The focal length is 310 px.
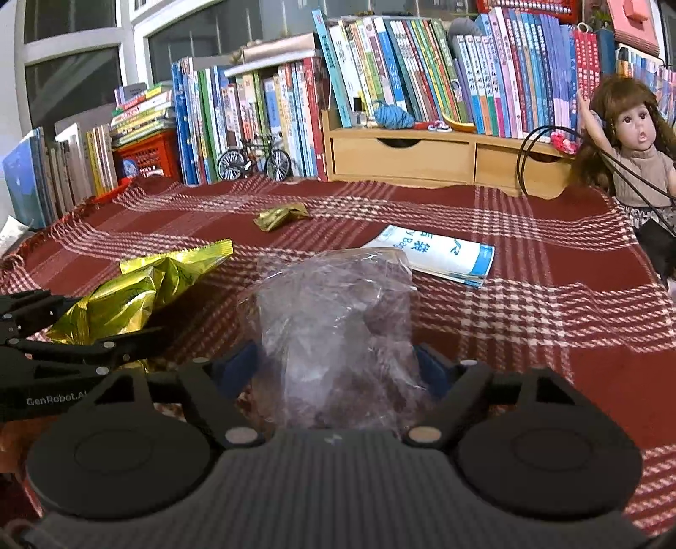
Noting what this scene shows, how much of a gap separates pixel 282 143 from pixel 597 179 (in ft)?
1.880

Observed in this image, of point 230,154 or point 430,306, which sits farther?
point 230,154

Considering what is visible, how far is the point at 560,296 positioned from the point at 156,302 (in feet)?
1.031

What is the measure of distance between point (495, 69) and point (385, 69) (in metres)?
0.196

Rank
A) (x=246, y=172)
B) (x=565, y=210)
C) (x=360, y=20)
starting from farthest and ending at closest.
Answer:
(x=246, y=172)
(x=360, y=20)
(x=565, y=210)

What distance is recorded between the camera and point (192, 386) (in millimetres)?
72

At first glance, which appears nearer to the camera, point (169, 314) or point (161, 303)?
point (161, 303)

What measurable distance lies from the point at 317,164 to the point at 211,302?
0.387 meters

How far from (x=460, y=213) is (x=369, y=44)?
35.9 cm

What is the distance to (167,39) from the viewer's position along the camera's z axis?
74.3cm

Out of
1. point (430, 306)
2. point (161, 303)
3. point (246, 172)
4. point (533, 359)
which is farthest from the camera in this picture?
point (246, 172)

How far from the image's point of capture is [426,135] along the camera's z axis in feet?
1.523

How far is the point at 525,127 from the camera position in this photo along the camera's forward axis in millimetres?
410

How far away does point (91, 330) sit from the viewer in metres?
0.171

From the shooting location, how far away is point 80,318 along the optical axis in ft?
0.548

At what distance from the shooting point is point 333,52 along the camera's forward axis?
1.574ft

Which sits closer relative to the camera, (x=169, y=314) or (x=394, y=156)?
(x=169, y=314)

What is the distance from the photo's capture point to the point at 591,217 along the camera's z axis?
0.992ft

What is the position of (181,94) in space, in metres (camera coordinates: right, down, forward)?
(-0.330, -0.376, 0.551)

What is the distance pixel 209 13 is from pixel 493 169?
0.925 meters

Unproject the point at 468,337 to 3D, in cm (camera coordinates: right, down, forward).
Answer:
(9.2, 4.7, 19.8)

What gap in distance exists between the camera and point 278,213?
37.3cm

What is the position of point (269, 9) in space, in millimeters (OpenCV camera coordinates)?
(-182, -730, 653)
